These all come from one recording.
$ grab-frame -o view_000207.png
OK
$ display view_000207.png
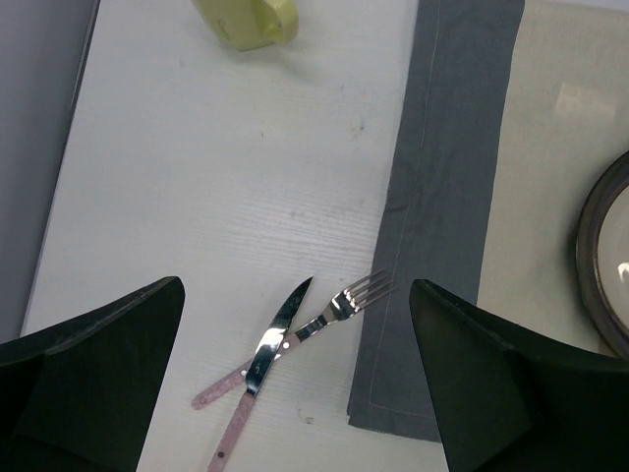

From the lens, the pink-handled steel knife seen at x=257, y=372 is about 34.4cm away.
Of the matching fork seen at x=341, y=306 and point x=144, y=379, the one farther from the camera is the matching fork seen at x=341, y=306.
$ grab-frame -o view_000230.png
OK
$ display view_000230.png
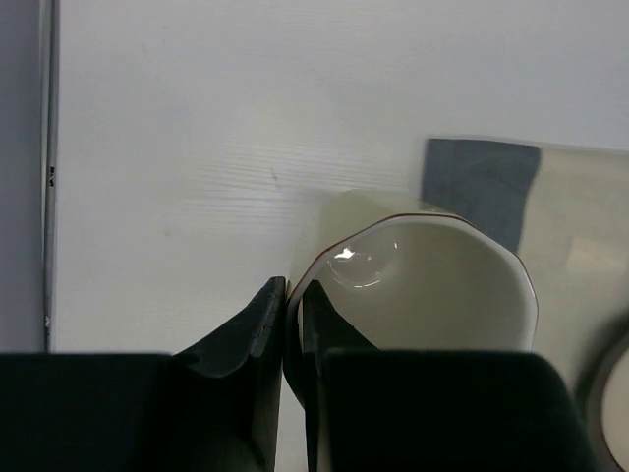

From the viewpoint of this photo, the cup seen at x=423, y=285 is 18.2cm away.
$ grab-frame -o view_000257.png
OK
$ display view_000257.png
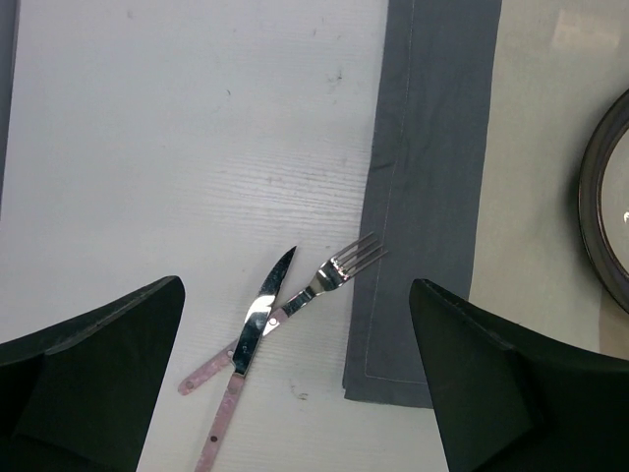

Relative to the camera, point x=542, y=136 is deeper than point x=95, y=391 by 22.6cm.
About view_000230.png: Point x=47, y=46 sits 33.8cm from the camera.
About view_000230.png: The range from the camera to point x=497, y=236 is 35.0cm.
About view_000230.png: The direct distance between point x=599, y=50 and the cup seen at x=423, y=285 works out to 32.1cm.
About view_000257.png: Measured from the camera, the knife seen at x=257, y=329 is 32.4cm away.
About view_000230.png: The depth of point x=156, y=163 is 34.8cm.
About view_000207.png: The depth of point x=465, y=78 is 35.7cm.
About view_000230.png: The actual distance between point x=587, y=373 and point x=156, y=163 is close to 45.2cm.
